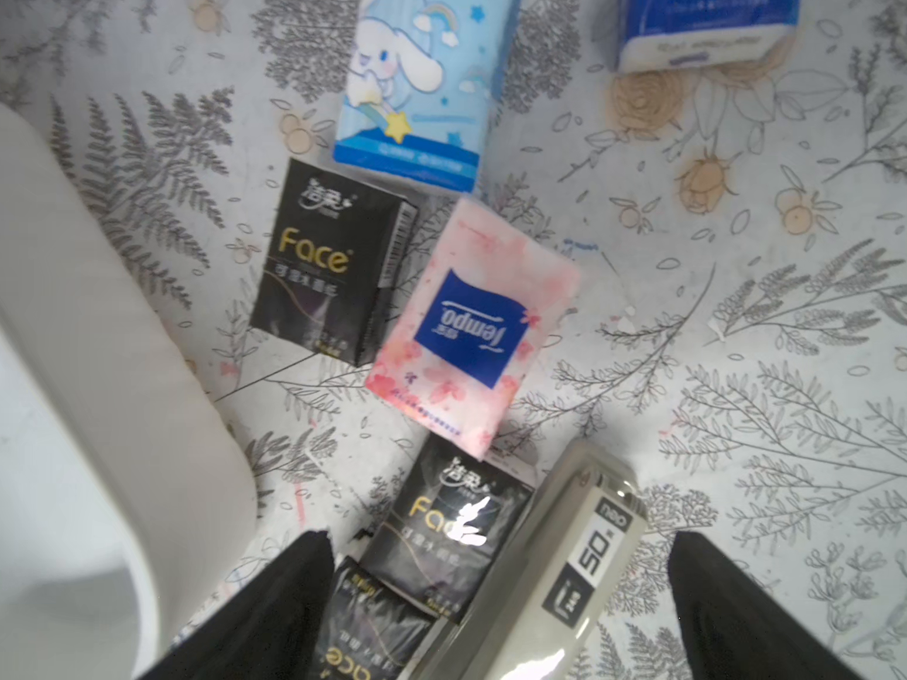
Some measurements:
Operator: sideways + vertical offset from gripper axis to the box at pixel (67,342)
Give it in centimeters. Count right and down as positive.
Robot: [-14.0, -2.8]
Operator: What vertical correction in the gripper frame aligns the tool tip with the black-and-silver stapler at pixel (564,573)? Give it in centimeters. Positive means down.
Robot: +4.2
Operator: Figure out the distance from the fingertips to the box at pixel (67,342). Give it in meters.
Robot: 0.151
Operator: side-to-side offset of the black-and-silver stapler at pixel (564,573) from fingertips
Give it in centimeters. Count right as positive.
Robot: +2.1
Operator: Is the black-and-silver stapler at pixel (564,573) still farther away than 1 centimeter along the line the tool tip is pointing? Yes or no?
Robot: Yes
